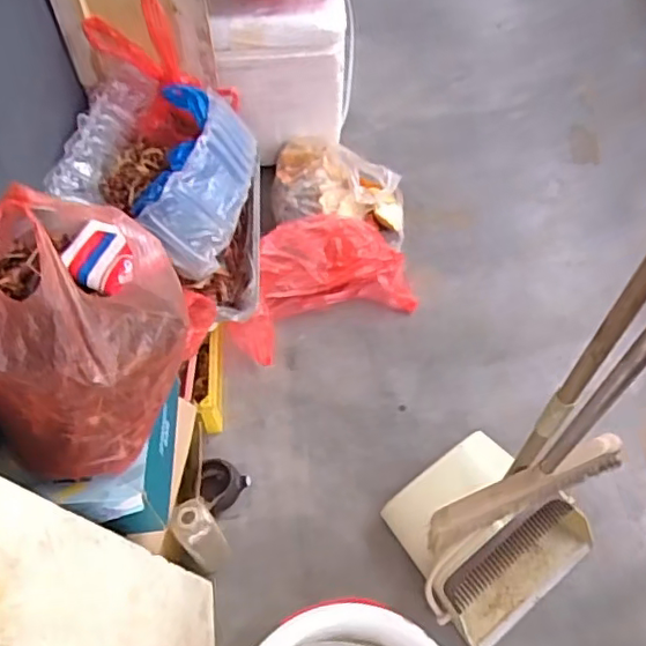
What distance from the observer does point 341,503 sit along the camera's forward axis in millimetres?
1066

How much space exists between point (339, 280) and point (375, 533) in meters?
0.48

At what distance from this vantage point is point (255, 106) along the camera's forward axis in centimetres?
129.3

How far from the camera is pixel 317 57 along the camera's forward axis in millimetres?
1216

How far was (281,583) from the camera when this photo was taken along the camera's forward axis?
3.253ft

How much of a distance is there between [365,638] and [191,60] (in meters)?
0.92

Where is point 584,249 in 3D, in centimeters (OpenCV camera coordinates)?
(53.2, -14.8, 133.6)

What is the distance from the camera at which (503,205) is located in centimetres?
141.7

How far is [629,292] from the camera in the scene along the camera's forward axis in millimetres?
495

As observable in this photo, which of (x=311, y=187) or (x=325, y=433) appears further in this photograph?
(x=311, y=187)

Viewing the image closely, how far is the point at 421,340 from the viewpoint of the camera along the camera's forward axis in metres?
1.25

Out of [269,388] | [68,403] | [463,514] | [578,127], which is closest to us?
[68,403]

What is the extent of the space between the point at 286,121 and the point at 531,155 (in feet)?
1.84

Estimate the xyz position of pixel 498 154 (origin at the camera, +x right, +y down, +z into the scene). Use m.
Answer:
(0.398, -0.378, 1.495)

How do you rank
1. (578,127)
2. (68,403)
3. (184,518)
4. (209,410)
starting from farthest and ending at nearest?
(578,127)
(209,410)
(184,518)
(68,403)

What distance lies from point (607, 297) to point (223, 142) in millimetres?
762

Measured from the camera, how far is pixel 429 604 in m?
0.96

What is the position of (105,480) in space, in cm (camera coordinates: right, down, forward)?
(-24.7, 18.0, 75.5)

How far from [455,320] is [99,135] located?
0.70m

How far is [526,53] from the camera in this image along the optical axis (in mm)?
1680

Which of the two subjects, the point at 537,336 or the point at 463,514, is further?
the point at 537,336

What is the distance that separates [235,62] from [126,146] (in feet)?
0.86

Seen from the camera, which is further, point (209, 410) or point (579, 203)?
point (579, 203)
